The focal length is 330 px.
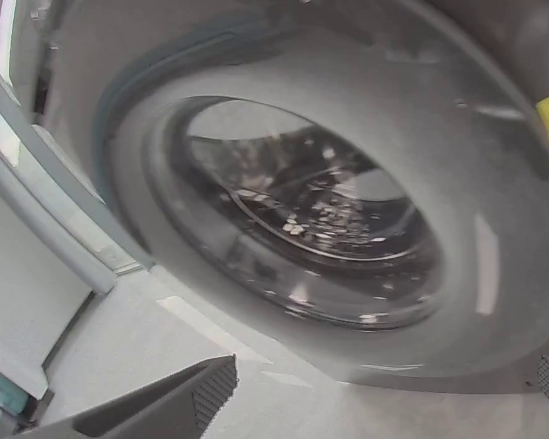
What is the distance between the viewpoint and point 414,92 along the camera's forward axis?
0.165 meters

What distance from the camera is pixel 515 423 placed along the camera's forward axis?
370 mm

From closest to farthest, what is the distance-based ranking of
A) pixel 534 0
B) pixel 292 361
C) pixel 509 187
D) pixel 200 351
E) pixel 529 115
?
pixel 534 0, pixel 529 115, pixel 509 187, pixel 292 361, pixel 200 351

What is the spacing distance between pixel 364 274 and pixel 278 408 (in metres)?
0.563

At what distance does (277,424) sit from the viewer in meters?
0.738

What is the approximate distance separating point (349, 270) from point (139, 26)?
35.6 centimetres

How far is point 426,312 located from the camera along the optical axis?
30.9 centimetres

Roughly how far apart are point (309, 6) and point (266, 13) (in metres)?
0.029

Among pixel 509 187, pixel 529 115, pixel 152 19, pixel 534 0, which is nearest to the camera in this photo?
pixel 534 0

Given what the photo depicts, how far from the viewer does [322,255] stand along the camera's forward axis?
17.49 inches

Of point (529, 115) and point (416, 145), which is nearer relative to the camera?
point (529, 115)

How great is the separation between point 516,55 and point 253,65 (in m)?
0.159

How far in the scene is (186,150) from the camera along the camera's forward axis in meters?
0.346

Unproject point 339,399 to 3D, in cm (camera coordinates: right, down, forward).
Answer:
(12.2, 40.3, 66.8)

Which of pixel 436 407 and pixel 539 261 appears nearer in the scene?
pixel 539 261

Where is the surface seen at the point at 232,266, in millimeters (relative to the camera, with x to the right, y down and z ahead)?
(-55, 61, 434)

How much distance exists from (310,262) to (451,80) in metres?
0.341

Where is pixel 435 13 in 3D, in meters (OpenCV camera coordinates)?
(0.072, -0.101, 0.124)

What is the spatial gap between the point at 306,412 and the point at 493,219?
0.686 metres

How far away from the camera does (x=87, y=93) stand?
1.021 feet

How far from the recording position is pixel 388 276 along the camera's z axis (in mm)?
376

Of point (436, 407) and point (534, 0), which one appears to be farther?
point (436, 407)

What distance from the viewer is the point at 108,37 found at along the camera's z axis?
243mm
